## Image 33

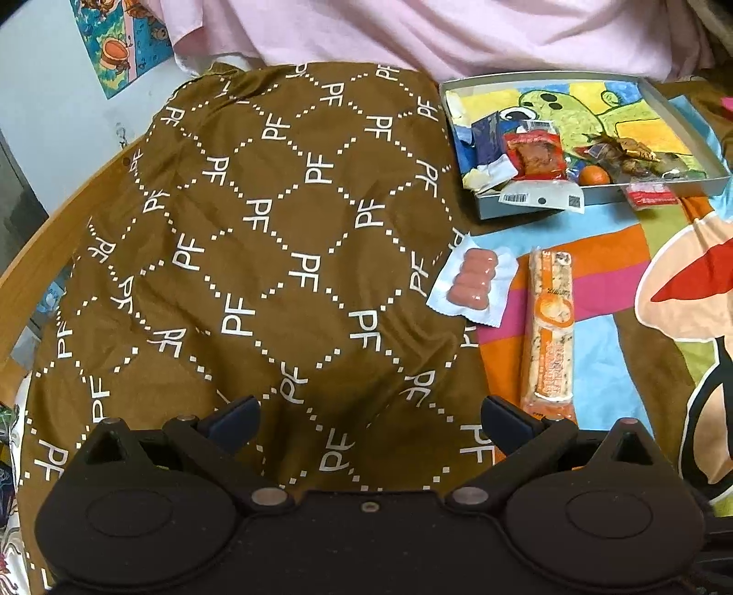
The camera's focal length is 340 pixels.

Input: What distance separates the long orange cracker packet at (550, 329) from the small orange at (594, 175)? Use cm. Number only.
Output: 17.5
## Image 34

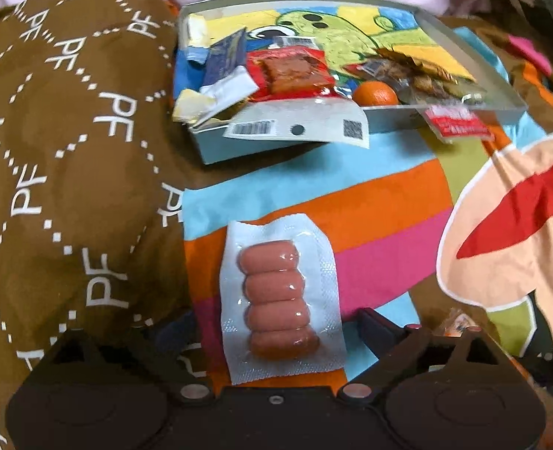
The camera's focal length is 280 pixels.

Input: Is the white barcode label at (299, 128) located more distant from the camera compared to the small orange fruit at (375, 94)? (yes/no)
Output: no
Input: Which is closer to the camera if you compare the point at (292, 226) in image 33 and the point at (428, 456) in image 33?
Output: point at (428, 456) in image 33
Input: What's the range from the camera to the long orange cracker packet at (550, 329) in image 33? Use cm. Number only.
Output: 23.2
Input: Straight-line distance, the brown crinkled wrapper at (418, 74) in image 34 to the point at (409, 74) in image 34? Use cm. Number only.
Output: 0.7
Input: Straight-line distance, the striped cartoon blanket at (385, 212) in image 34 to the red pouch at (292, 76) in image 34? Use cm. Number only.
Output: 10.8
